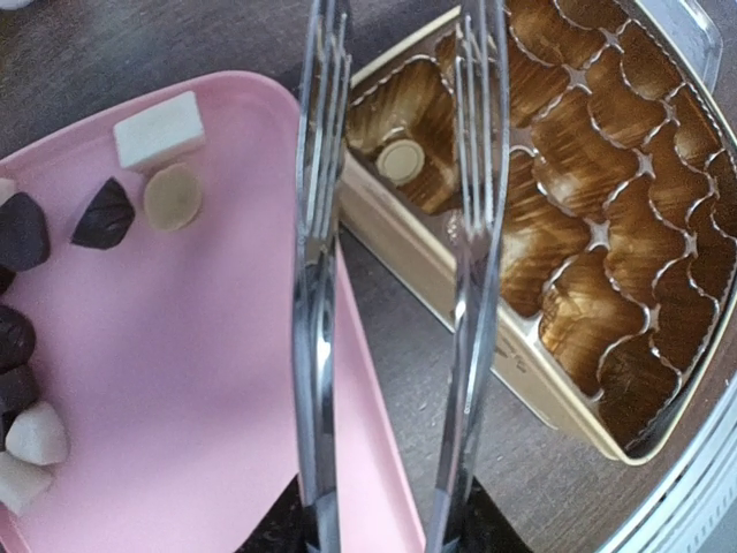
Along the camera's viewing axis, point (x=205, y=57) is 0.146 m out.
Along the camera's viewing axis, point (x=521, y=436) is 0.172 m out.
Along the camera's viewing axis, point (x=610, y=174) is 0.135 m out.
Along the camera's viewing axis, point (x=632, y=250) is 0.153 m out.
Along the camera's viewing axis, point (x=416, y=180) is 0.141 m out.
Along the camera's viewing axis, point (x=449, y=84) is 0.118 m out.
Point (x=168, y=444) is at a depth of 0.139 m.
